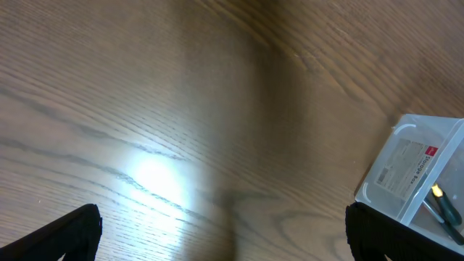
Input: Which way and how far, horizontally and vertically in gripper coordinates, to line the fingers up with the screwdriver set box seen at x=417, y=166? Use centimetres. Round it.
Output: 24 cm to the right / 10 cm down.
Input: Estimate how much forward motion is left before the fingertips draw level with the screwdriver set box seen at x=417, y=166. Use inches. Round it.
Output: ~7 in.
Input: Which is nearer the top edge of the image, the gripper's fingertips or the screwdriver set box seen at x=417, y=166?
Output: The screwdriver set box seen at x=417, y=166.
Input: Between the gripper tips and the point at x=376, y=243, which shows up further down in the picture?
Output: The point at x=376, y=243.
